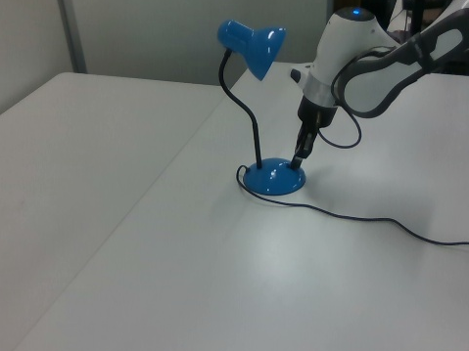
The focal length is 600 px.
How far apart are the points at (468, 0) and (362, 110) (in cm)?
23.2
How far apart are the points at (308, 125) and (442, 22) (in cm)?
34.4
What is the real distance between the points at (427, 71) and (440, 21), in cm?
7.8
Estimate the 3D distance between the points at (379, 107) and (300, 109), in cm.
22.1
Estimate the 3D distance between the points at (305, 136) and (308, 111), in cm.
5.3
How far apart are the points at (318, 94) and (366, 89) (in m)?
0.156
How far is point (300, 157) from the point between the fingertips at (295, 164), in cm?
3.1
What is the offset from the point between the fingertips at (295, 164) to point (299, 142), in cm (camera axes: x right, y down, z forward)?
0.0, -4.2, -6.1
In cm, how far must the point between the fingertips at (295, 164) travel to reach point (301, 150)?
10.2
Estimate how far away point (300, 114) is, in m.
1.216
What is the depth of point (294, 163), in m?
1.307
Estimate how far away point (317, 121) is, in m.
1.200
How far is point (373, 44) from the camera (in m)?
1.079
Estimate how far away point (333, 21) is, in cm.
107.9
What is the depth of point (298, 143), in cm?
126.7
